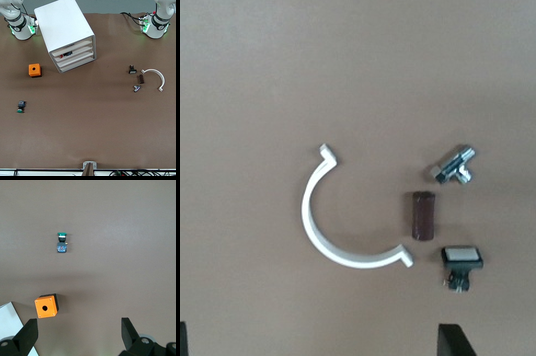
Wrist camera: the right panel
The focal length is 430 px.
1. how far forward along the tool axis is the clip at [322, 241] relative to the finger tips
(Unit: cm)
41.5 centimeters
